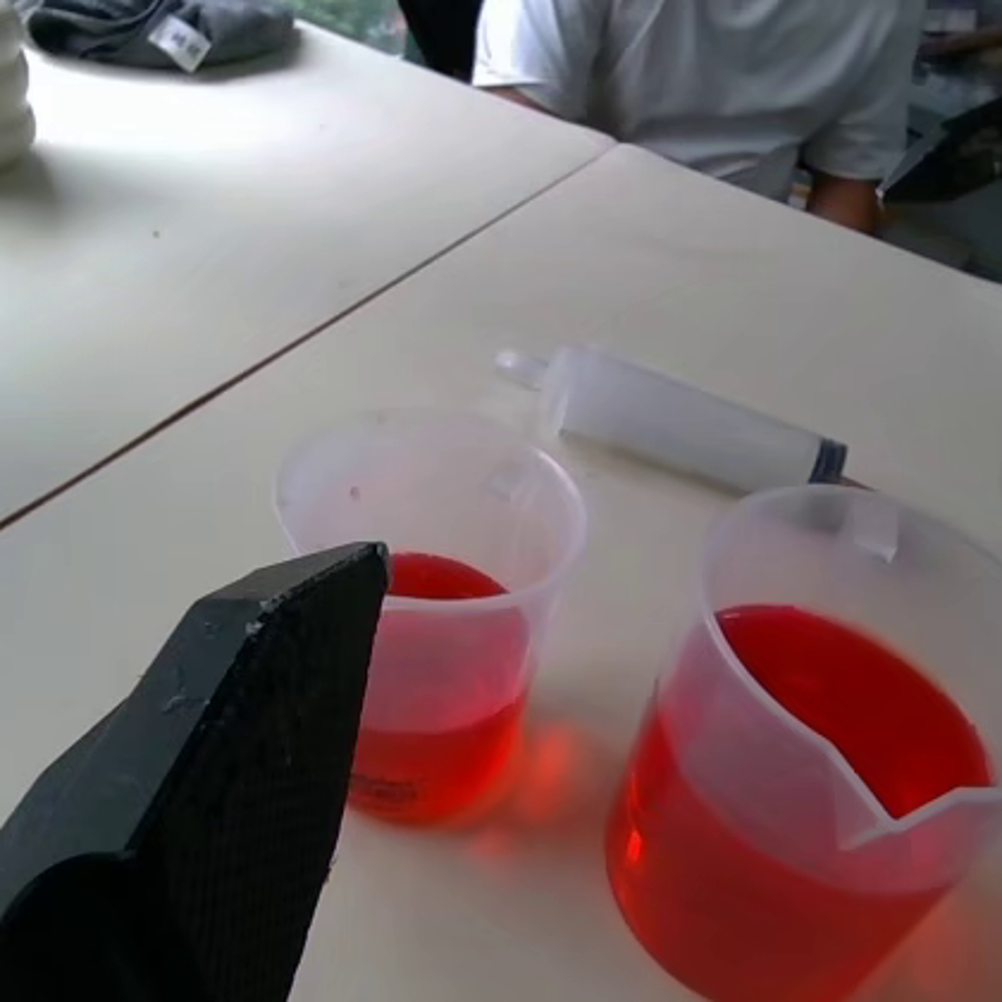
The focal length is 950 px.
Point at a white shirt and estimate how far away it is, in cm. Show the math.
Location: (697, 41)
Edges: (475, 65), (910, 65)
Span in the image = 910 - 475 = 435 px
True span: about 48.1 cm
Distance = focal length * true span / span in the image = 950 * 48.1 / 435 = 105.0 cm
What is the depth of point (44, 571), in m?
0.29
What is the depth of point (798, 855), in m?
0.20
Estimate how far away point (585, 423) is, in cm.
41.3
